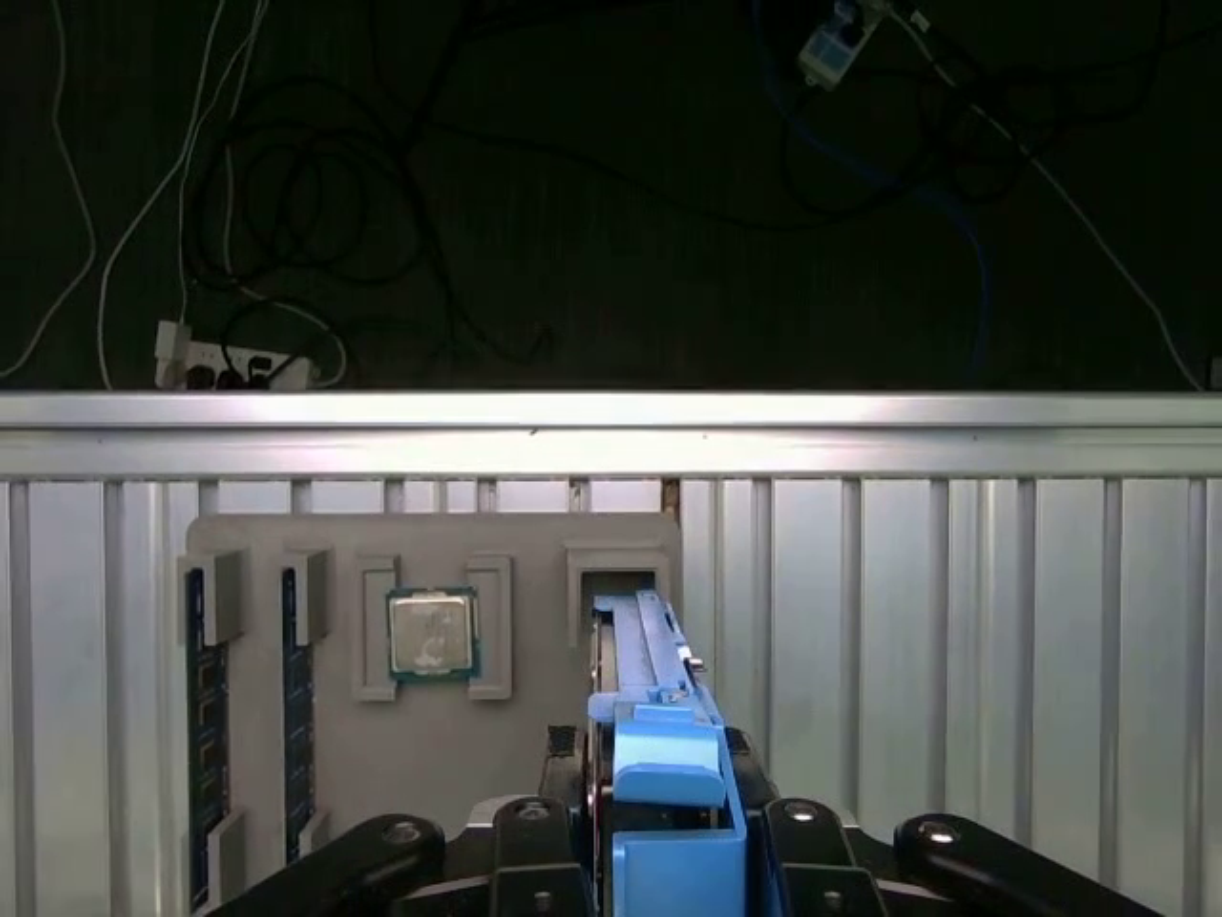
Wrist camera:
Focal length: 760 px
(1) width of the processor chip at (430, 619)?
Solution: approximately 0.034 m
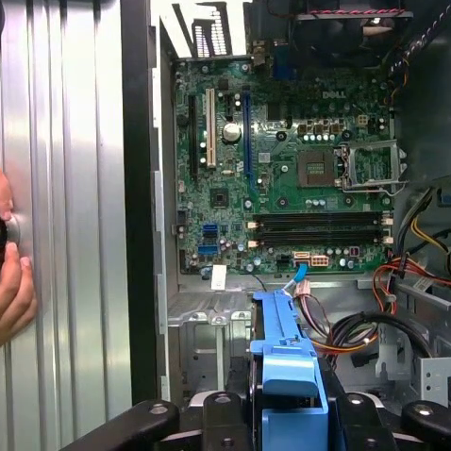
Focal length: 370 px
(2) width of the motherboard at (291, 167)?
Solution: approximately 0.249 m
